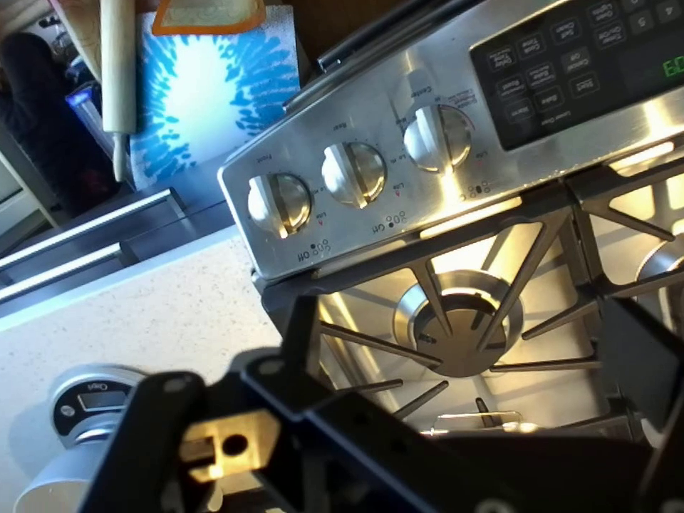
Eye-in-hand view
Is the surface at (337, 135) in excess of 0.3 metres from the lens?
yes
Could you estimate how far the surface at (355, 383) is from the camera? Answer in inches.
around 22.2 inches
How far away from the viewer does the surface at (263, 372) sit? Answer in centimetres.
around 11.4 centimetres
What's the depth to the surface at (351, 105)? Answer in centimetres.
around 41.2 centimetres
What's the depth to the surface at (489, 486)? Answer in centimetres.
around 7.3 centimetres
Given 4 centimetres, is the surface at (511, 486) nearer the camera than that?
no
